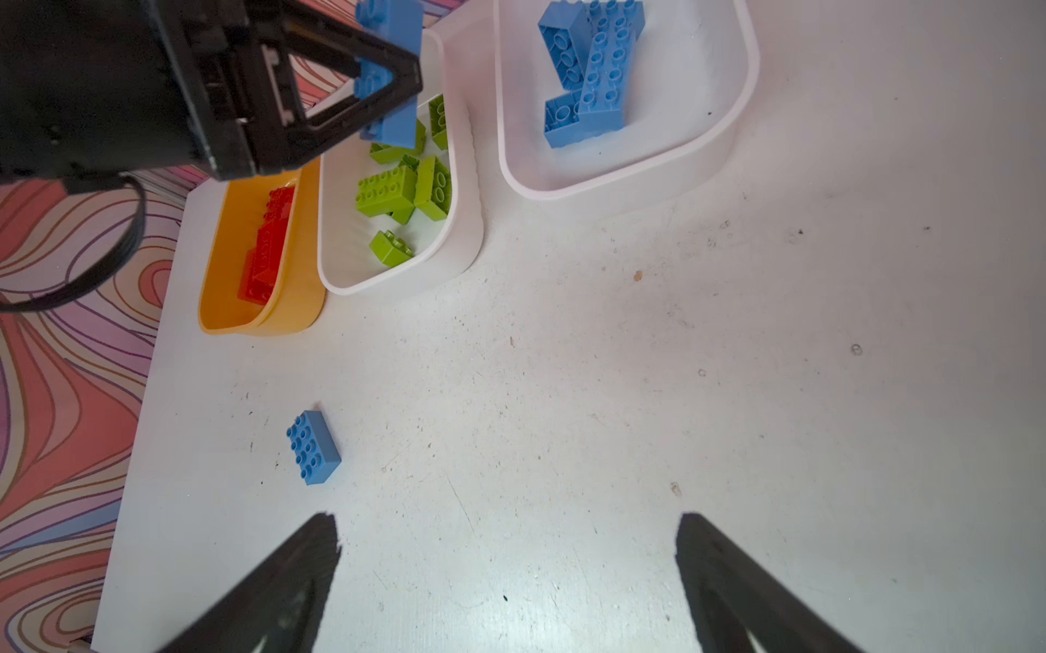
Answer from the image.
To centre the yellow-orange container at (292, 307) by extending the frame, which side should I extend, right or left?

left

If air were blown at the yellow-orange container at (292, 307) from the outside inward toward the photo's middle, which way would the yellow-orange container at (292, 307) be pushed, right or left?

right

